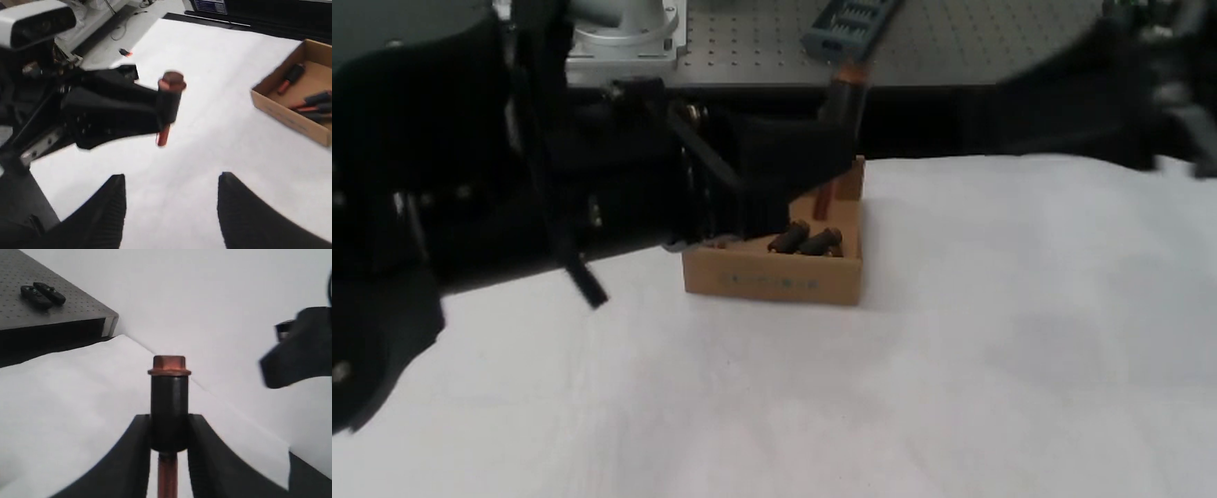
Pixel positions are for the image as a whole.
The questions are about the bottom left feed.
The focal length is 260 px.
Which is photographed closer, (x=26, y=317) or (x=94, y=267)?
(x=26, y=317)

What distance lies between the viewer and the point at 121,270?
2.606 ft

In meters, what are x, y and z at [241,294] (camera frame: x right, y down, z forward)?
(0.188, -0.197, 0.656)

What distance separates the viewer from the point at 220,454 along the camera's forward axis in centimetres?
8.3

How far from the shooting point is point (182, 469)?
0.501 m

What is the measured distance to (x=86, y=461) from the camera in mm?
430

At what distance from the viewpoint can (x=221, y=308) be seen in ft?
2.259

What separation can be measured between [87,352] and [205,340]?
0.323m

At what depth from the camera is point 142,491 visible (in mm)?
97

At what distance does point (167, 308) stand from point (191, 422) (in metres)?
0.687

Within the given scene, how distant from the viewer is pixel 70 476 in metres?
0.399

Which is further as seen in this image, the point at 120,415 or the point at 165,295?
the point at 165,295

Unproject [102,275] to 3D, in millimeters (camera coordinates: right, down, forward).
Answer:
(-202, -313, 833)

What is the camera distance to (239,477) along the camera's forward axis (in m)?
0.071

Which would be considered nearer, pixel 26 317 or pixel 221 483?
pixel 221 483

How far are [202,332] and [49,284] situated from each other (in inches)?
19.36

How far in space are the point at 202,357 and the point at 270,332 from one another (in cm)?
19.4
